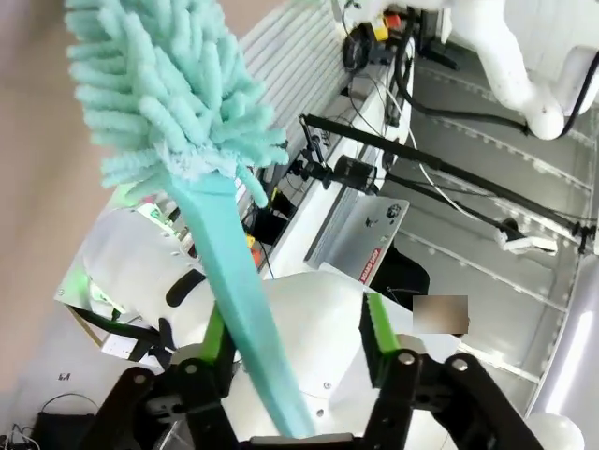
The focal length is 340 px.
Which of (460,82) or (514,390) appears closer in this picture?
(514,390)

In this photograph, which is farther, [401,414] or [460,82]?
[460,82]

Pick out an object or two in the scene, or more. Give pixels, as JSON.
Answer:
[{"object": "handle", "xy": [239, 310]}]

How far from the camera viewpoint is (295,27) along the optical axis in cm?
64.7

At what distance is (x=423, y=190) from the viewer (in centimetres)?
141.1

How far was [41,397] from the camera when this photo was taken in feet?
3.720

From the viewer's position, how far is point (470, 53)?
10.353ft

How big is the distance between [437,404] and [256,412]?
0.946 feet

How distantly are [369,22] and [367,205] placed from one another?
1.979ft

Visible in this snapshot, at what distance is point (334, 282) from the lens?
0.365 metres

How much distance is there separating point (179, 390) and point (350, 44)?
980 mm

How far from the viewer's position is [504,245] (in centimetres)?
121.6

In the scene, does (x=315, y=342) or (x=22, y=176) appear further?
(x=315, y=342)

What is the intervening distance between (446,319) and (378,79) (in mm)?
1271

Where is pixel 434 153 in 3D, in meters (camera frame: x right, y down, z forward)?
(1.213, -0.695, 2.872)

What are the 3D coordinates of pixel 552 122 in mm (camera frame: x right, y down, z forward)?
(600, -256, 623)

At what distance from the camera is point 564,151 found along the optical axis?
2.607 metres

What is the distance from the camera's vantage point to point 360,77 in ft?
3.188
